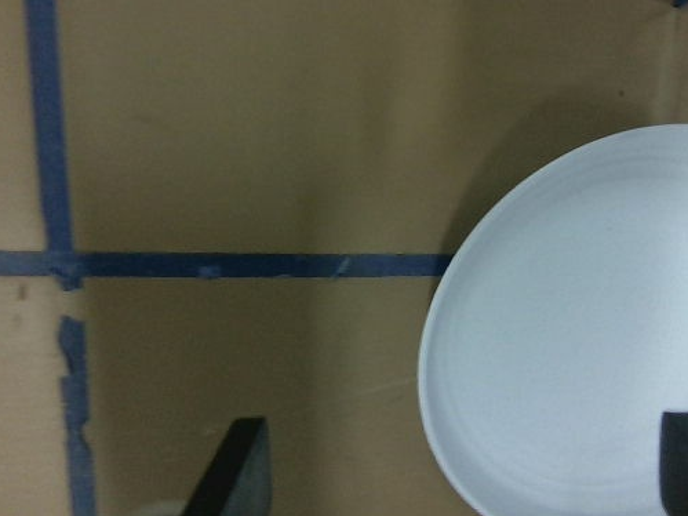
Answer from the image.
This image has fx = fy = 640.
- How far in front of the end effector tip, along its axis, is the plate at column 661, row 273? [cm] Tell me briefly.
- About 13.3 cm, forward only.
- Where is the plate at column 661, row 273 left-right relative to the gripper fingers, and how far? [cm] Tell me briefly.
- 10.1 cm to the right, approximately.
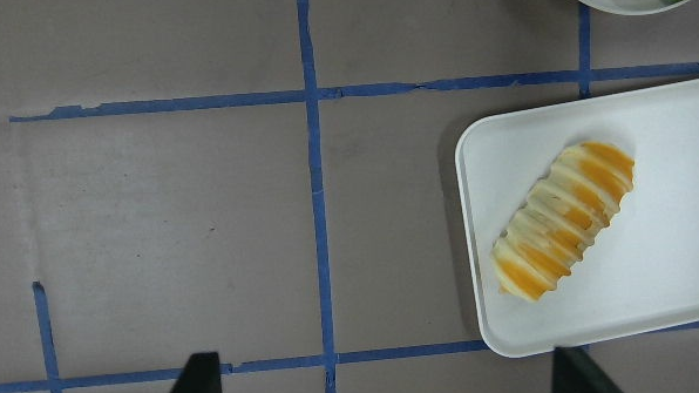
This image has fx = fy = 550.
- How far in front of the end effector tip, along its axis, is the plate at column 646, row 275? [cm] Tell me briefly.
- About 33.1 cm, forward only.
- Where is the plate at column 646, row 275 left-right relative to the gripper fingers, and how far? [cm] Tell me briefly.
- 26.5 cm to the right, approximately.
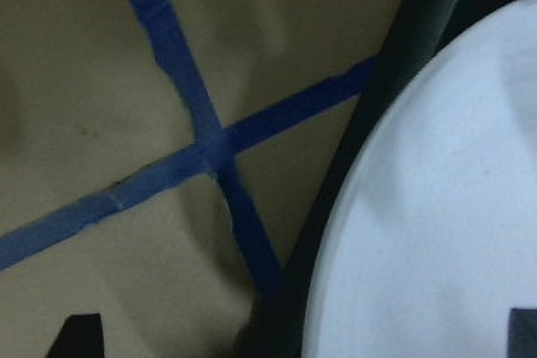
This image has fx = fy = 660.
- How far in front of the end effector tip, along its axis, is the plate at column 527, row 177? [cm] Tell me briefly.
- About 5.6 cm, forward only.
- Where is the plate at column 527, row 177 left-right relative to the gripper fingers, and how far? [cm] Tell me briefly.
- 7.7 cm to the right, approximately.
